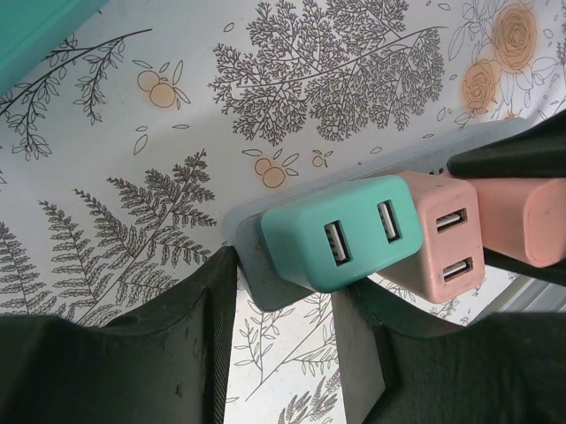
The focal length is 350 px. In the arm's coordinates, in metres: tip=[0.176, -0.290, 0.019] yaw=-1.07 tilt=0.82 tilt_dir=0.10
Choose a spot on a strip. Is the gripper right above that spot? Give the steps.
Strip: pixel (252, 275)
Going straight down, the gripper lands at: (265, 245)
Error right in the picture ≈ -0.016 m
Error up in the picture ≈ -0.004 m
Picture right, in the arm's axes = (cos(yaw), sin(yaw)) = (cos(-1.07), sin(-1.07)) = (0.480, -0.877)
Picture up, in the arm's axes = (-sin(yaw), cos(yaw)) = (0.877, 0.480)
Move = error right × picture right + error up × picture up = -0.016 × (0.480, -0.877) + (-0.004) × (0.877, 0.480) = (-0.011, 0.012) m
Target = tip + move = (0.176, -0.290) + (-0.011, 0.012) = (0.165, -0.278) m
Length of the move = √((-0.011)² + 0.012²) = 0.016 m
Lined up (within 0.02 m)? 0.016 < 0.02, so yes
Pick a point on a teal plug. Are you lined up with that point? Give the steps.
Teal plug: pixel (340, 231)
Going straight down, the gripper lands at: (265, 245)
Error right in the picture ≈ -0.004 m
Error up in the picture ≈ 0.020 m
Picture right, in the arm's axes = (cos(yaw), sin(yaw)) = (cos(-1.07), sin(-1.07)) = (0.480, -0.877)
Picture up, in the arm's axes = (-sin(yaw), cos(yaw)) = (0.877, 0.480)
Move = error right × picture right + error up × picture up = -0.004 × (0.480, -0.877) + 0.020 × (0.877, 0.480) = (0.016, 0.013) m
Target = tip + move = (0.176, -0.290) + (0.016, 0.013) = (0.192, -0.277) m
Length of the move = √(0.016² + 0.013²) = 0.021 m
Lined up (within 0.02 m)? 0.021 ≥ 0.02, so no
